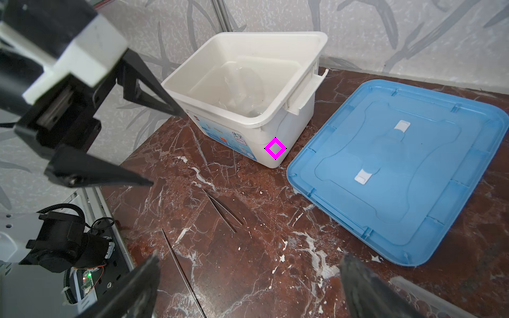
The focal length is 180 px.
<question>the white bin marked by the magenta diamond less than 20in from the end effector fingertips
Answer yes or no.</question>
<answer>Yes</answer>
